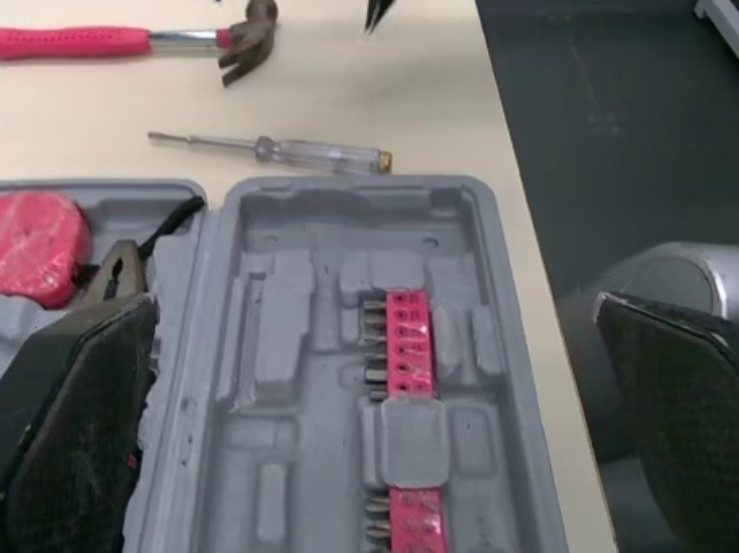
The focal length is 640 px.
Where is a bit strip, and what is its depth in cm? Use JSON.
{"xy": [409, 353], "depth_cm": 23.2}
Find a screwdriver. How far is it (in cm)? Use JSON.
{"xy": [272, 149], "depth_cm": 32.3}
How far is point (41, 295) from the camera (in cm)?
25.9
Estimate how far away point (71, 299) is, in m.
0.27
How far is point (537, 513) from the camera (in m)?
0.20
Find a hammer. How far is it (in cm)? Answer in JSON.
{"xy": [133, 36], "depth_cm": 38.3}
